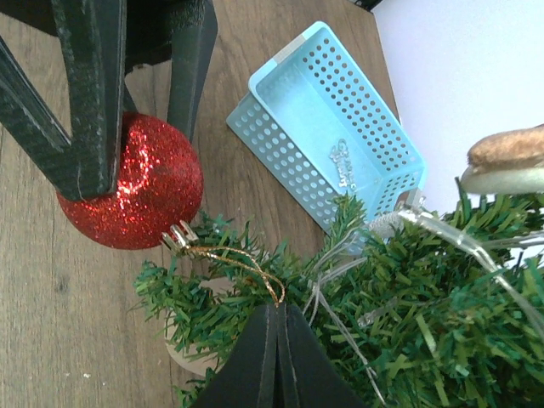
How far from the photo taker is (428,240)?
0.410ft

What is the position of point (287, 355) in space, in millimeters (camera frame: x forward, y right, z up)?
(67, 4, -31)

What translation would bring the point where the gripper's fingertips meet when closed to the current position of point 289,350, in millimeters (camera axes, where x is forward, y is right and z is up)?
(-27, 2, 4)

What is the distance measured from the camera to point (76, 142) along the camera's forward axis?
91mm

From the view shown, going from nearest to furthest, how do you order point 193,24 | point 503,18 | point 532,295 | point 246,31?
point 532,295 < point 193,24 < point 246,31 < point 503,18

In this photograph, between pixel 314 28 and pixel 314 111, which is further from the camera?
pixel 314 111

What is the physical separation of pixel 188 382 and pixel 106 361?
0.263ft

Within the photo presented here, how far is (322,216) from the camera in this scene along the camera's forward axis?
18.34 inches

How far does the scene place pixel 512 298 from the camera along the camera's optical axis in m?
0.089

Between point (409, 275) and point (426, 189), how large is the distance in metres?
0.616

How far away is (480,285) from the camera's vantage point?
0.093 metres

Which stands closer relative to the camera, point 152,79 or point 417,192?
point 152,79

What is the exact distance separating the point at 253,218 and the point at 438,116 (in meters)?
0.480

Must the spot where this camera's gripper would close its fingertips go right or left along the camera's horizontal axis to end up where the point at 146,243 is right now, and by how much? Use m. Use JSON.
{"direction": "left", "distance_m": 0.044}

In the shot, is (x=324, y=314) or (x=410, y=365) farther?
(x=324, y=314)

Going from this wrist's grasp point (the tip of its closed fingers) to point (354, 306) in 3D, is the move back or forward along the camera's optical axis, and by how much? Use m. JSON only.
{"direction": "forward", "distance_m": 0.068}

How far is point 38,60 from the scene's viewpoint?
1.059ft

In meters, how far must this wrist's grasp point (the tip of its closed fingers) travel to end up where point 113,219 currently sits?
0.059

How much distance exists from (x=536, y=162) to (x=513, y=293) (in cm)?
3.5

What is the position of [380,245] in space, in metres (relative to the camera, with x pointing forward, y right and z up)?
(0.140, 0.046, -0.017)

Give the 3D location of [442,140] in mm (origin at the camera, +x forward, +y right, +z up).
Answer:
(666, 348, 128)

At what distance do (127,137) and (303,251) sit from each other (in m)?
0.380

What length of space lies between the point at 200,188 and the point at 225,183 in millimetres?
298

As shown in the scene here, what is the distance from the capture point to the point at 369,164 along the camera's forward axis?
0.593 meters

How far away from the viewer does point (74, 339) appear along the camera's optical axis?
0.285m

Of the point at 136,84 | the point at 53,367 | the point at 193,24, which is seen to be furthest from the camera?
the point at 136,84

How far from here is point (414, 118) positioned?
71.3 centimetres
